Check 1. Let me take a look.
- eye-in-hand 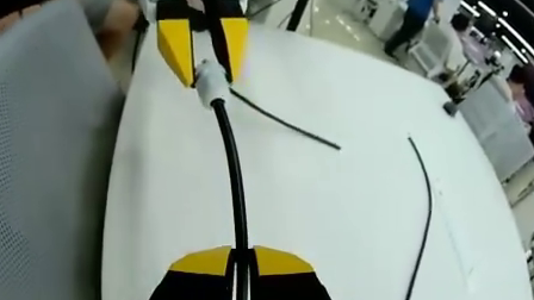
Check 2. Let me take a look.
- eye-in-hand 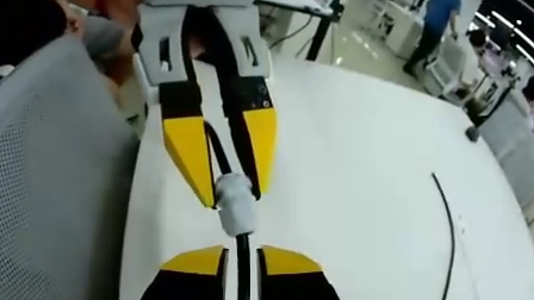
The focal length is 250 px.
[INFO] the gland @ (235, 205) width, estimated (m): 0.020
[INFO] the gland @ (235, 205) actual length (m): 0.033
